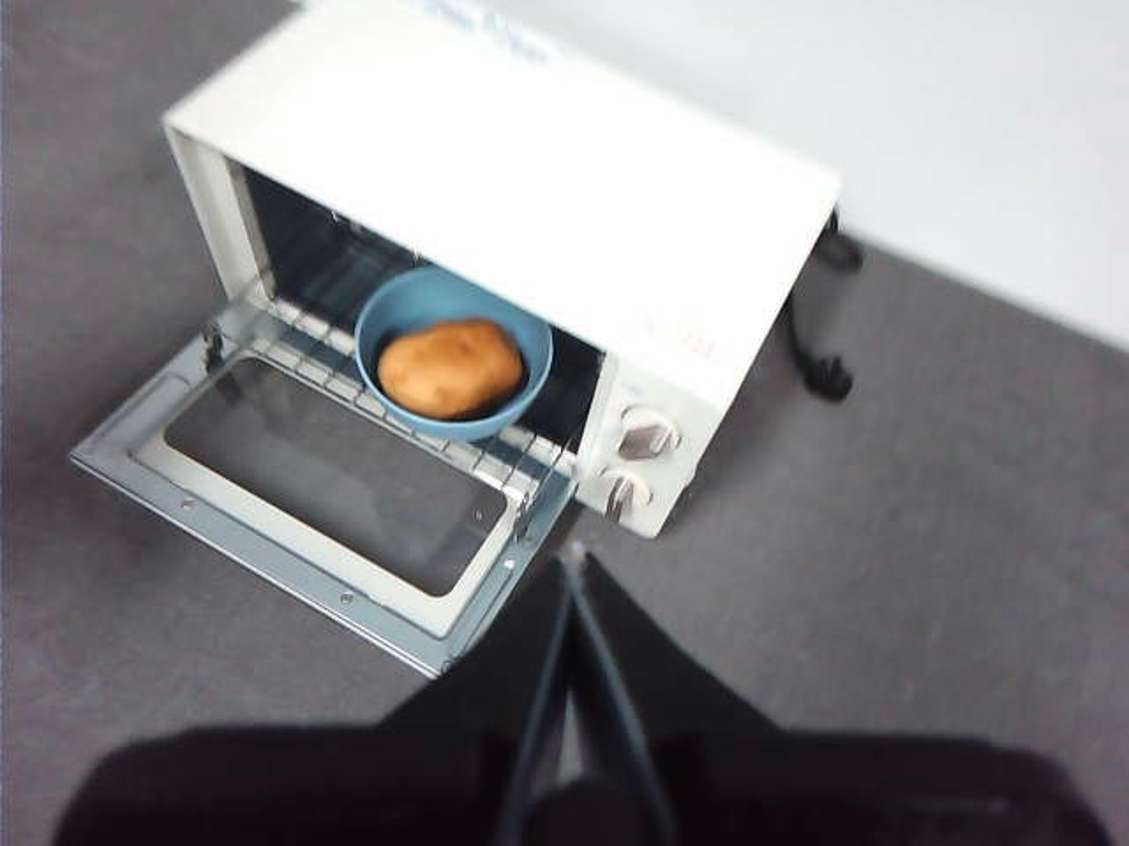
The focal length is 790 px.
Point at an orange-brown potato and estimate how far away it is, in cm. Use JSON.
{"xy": [448, 367], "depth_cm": 47.0}
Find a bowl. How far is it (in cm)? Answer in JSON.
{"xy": [381, 337], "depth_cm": 50.5}
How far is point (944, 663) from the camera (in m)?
0.569
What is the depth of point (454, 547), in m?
0.565
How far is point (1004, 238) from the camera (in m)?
0.732
